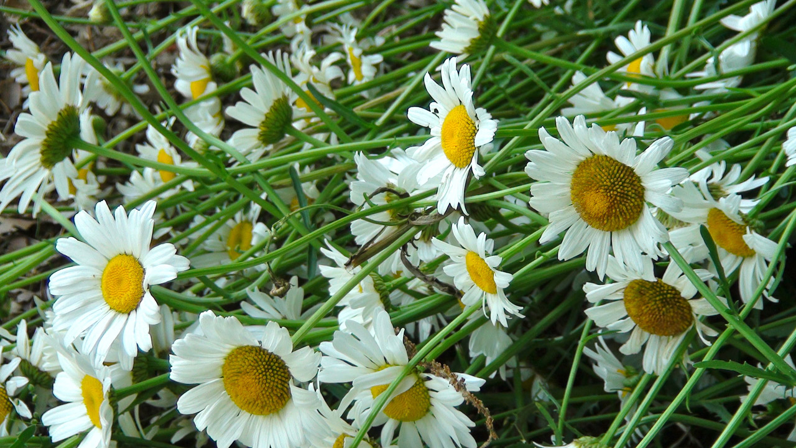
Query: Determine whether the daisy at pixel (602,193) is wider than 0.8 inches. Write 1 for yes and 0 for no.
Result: 1
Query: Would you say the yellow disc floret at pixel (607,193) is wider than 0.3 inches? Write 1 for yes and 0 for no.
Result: 1
